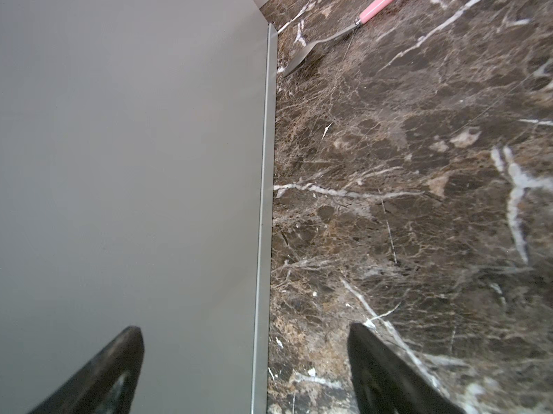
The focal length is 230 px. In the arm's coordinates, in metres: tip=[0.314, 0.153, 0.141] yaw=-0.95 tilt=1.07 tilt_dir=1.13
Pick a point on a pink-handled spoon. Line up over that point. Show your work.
Pink-handled spoon: at (361, 22)
Going straight down, the gripper lands at: (352, 324)
Offset right in the picture ≈ 0.064 m
Offset up in the picture ≈ 0.274 m
Picture right, in the arm's axes = (cos(yaw), sin(yaw)) = (cos(-0.95), sin(-0.95)) = (0.582, -0.813)
Picture up, in the arm's axes = (-sin(yaw), cos(yaw)) = (0.813, 0.582)
Move = offset right * picture right + offset up * picture up = 0.064 * (0.582, -0.813) + 0.274 * (0.813, 0.582) = (0.260, 0.107) m
Goal = tip + move = (0.314, 0.153) + (0.260, 0.107) = (0.574, 0.260) m
Length of the move = sqrt(0.260^2 + 0.107^2) = 0.281 m
Already lined up (within 0.02 m)? 0.281 >= 0.02, so no
